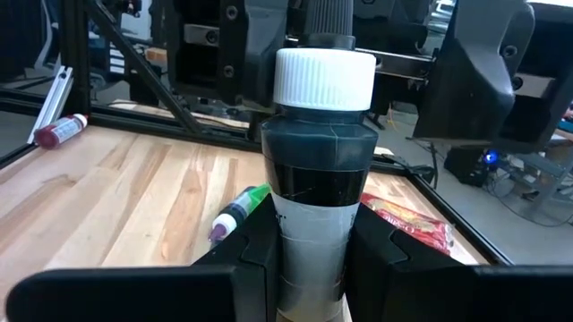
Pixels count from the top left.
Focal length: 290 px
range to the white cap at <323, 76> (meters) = 0.07
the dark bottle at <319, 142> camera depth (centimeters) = 7
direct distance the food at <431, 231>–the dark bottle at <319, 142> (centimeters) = 47
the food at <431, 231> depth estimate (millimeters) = 466
